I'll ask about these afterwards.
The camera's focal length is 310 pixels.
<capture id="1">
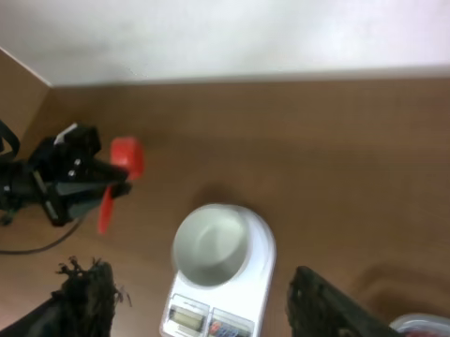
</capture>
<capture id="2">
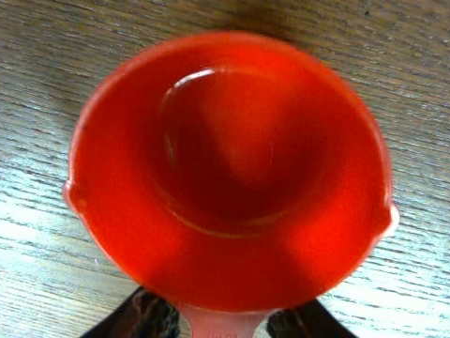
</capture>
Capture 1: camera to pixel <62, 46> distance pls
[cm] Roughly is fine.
76
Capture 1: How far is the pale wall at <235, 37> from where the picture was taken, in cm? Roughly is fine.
57
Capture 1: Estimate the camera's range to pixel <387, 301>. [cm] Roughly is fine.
40
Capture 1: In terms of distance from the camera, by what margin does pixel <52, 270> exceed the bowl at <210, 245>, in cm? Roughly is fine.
16
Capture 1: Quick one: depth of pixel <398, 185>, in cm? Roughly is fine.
46
